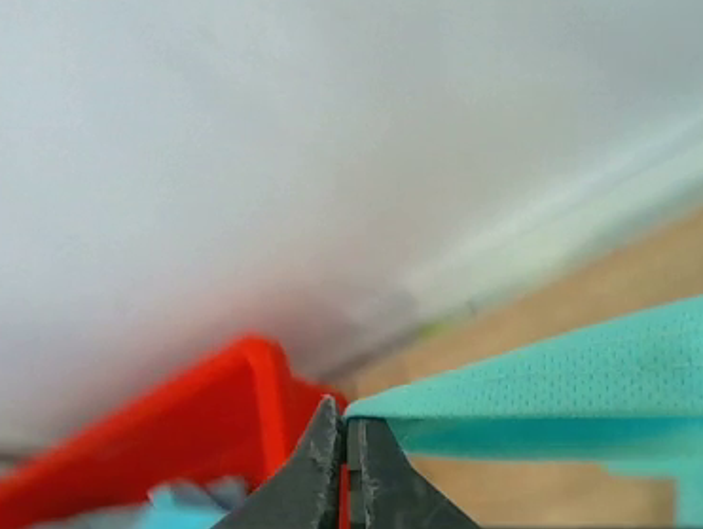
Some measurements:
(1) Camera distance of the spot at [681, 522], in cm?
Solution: 27.4 centimetres.
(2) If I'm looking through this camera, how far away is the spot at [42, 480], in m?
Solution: 0.462 metres.
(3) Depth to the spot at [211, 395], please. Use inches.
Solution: 15.3 inches.
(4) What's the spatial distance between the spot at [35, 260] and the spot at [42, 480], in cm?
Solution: 18.9 centimetres.
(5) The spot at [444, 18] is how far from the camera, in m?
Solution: 0.265 metres.
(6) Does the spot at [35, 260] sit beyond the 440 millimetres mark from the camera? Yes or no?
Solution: No.
